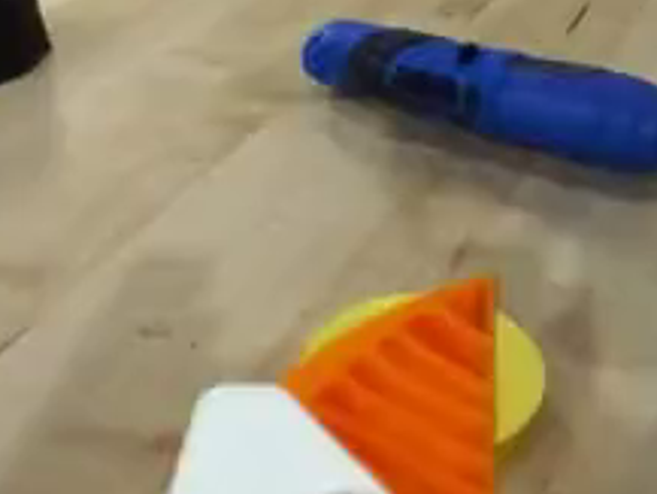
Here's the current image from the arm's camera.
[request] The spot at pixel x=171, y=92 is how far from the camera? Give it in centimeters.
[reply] The depth is 61.0 centimeters.
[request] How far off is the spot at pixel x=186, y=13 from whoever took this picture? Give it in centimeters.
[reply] Roughly 69.0 centimeters.
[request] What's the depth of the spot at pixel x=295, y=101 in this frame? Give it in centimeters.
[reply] About 59.8 centimeters.
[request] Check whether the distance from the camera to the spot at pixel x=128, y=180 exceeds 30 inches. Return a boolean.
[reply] False
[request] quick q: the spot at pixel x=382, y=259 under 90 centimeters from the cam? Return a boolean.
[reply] True
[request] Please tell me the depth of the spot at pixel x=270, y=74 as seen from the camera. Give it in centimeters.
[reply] Depth: 62.5 centimeters.
